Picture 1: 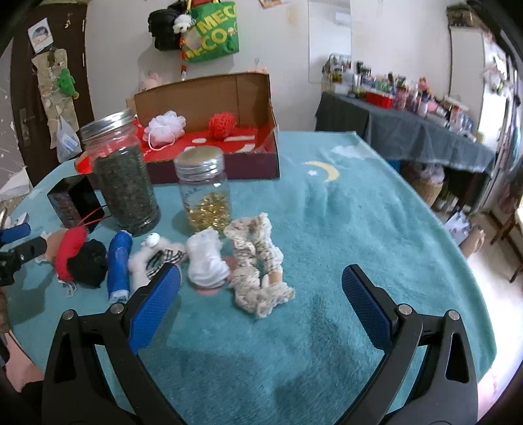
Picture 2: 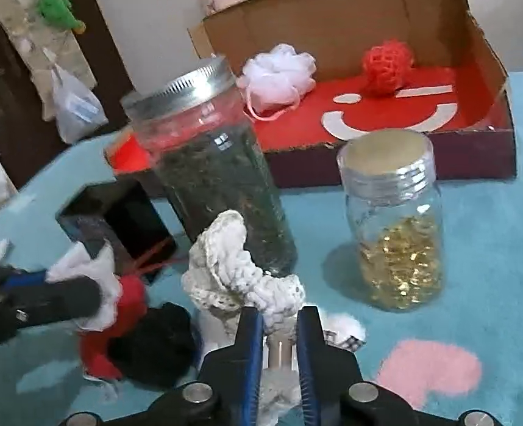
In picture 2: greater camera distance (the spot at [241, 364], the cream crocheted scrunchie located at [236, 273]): the cream crocheted scrunchie located at [236, 273]
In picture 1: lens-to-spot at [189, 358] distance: 10 centimeters
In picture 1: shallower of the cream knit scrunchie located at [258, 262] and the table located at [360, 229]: the cream knit scrunchie
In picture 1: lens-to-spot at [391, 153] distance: 68 centimeters
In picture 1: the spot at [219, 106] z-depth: 43 centimeters
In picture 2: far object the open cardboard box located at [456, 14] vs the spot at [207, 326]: the open cardboard box located at [456, 14]
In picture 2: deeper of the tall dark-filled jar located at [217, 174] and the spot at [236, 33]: the spot at [236, 33]
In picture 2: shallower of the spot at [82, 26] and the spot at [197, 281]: the spot at [197, 281]
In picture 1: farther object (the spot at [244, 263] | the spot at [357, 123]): the spot at [357, 123]
